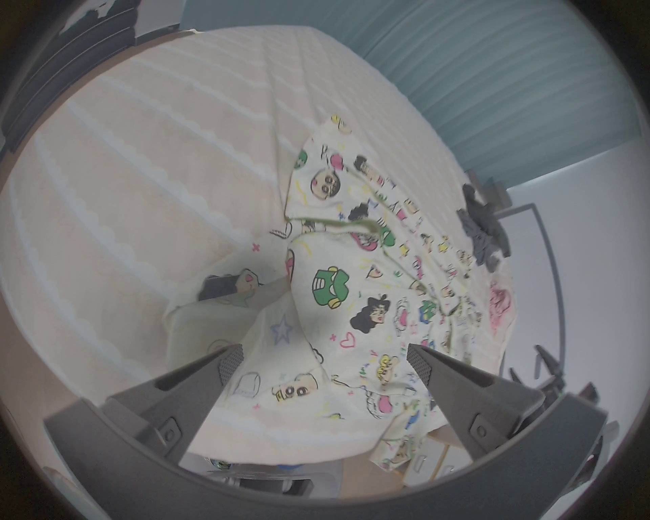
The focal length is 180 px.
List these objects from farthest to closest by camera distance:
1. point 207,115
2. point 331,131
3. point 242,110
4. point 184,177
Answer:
point 331,131
point 242,110
point 207,115
point 184,177

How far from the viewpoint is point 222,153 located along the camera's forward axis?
0.16 m

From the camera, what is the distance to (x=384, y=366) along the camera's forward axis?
0.21 m

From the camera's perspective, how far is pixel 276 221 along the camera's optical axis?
17.2 cm

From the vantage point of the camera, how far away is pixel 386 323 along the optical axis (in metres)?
0.23

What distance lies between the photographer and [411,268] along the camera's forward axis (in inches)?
11.20

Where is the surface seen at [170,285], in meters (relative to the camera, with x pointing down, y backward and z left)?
(0.022, -0.116, 0.128)

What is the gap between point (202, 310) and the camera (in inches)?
4.61

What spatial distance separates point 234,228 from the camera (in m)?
0.15

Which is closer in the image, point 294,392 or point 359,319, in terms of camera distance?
point 294,392

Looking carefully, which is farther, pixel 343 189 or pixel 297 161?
pixel 343 189

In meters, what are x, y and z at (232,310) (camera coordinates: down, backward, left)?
(0.042, -0.130, 0.076)

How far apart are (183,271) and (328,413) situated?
0.21m

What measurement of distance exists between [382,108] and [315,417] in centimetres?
76.0

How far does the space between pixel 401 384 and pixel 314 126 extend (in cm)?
42.7

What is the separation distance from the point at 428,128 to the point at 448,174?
0.37 meters

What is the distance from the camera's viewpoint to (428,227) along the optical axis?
1.089ft

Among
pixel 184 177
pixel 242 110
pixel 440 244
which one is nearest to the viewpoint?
pixel 184 177

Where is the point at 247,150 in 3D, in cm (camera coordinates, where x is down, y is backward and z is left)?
(-13.0, -17.7, 9.1)

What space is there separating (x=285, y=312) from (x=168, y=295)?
0.338 feet

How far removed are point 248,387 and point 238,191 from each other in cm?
18.8

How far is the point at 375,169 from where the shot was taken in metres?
0.27

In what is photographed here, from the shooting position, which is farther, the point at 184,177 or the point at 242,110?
the point at 242,110
